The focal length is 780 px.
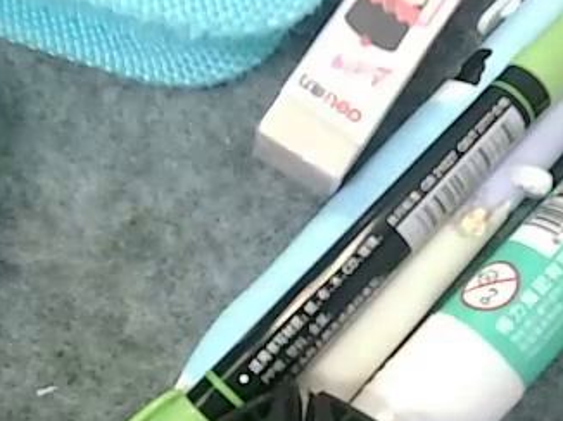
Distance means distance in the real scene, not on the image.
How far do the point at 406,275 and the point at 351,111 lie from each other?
0.03 meters

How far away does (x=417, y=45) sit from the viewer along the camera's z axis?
12.7 cm

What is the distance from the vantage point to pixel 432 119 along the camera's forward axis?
0.13m

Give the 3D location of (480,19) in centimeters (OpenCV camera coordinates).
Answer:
(3.7, -3.5, 14.4)

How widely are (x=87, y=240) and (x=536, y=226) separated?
7.5 cm

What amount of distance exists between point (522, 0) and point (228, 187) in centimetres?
6.3

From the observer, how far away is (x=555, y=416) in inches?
5.17

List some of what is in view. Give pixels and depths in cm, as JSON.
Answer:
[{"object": "light blue pen", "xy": [363, 201], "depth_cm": 12.8}, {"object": "eraser", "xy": [387, 21], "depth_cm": 12.7}, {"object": "glue stick", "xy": [551, 271], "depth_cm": 12.2}, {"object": "green-and-black pen", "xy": [430, 187], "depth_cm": 12.2}]

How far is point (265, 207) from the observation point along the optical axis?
13.7 cm

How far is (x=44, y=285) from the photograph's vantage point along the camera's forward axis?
0.438 ft

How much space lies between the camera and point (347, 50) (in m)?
0.13

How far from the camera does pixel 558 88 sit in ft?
0.41

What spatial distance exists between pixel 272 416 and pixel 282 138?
0.140 feet

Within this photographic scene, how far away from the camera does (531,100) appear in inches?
4.88

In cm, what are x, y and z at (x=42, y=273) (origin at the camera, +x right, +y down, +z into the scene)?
(-3.9, 1.1, 13.4)
